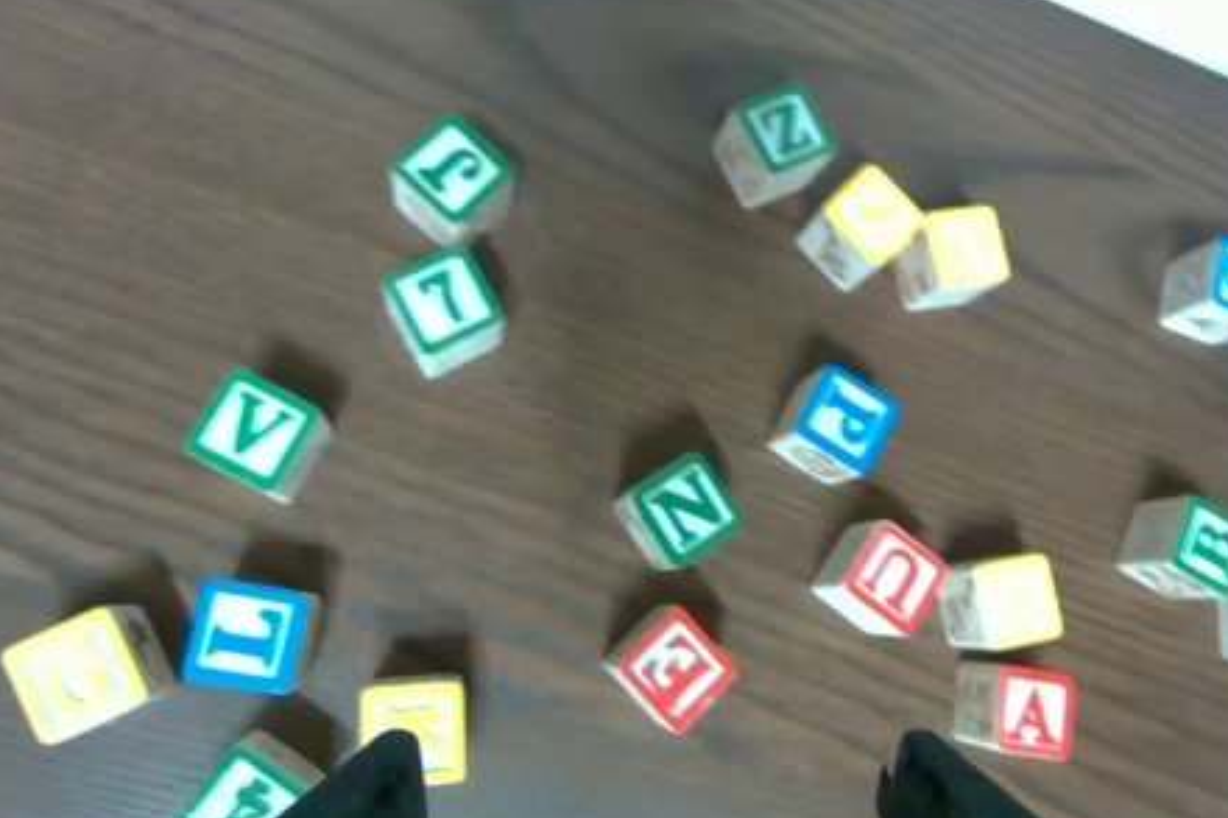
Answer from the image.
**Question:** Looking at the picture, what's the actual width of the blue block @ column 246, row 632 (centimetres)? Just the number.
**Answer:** 3.2

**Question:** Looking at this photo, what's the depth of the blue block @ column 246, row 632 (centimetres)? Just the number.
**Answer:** 26.8

